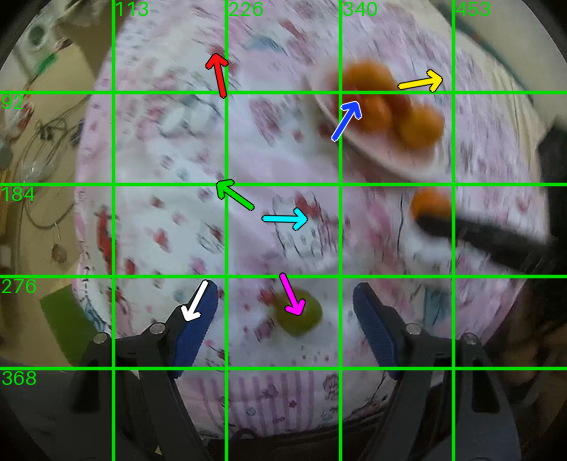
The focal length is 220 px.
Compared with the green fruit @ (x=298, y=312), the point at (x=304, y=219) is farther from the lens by 4.3 cm.
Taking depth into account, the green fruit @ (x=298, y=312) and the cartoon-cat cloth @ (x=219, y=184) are 10.2 cm apart.
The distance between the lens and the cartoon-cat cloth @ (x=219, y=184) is 15.0 cm.
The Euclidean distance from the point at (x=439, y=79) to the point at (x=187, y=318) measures 55.5 cm.
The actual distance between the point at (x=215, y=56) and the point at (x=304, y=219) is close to 18.9 cm.
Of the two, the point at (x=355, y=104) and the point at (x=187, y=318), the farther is the point at (x=355, y=104).
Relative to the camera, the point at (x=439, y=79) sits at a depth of 29.5 cm.
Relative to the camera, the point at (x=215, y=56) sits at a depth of 16.5 cm.
